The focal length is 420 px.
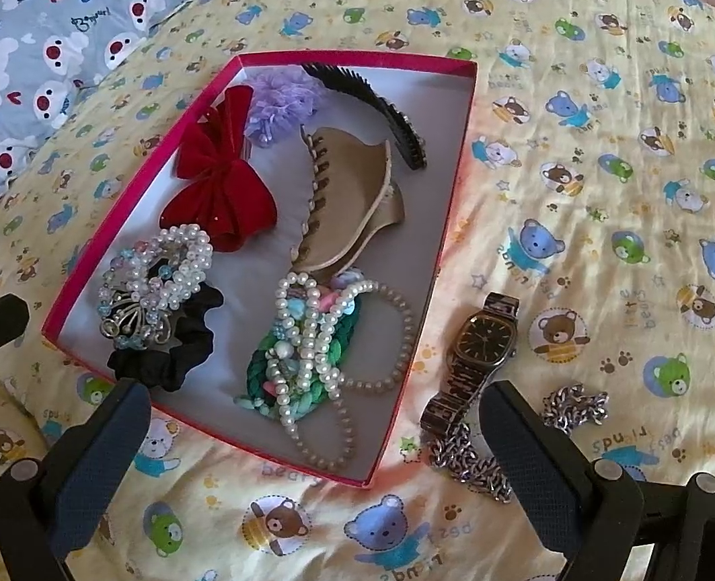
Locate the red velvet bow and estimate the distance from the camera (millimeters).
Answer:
(222, 180), 247 millimeters

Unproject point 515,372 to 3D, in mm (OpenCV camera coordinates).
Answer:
(77, 40, 187)

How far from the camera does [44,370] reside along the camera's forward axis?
206mm

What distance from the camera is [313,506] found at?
0.547 feet

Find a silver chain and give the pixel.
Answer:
(478, 466)

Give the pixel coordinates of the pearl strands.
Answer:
(323, 341)

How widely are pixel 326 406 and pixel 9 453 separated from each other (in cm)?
18.9

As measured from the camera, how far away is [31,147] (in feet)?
1.176

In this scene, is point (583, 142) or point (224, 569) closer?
point (224, 569)

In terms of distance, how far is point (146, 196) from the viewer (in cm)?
26.5

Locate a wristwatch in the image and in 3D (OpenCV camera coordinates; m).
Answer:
[485, 341], at (0.063, 0.026, 0.196)

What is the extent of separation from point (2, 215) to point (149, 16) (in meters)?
0.335

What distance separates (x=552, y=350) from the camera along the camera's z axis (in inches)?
7.33

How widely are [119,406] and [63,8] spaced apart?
1.817 feet

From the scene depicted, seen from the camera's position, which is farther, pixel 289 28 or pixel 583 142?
pixel 289 28

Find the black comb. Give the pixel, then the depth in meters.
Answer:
(391, 106), 0.270 meters

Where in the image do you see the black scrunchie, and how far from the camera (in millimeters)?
(178, 354), 189 millimeters

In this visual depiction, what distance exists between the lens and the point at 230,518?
0.162 m

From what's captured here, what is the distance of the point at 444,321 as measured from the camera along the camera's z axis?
207mm

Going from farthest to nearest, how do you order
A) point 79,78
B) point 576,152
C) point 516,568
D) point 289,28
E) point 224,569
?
point 79,78 > point 289,28 > point 576,152 > point 224,569 > point 516,568

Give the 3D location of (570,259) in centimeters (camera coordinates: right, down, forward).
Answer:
(12.0, -1.5, 20.9)

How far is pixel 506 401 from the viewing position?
9.2cm

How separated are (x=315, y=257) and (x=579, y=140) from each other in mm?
208
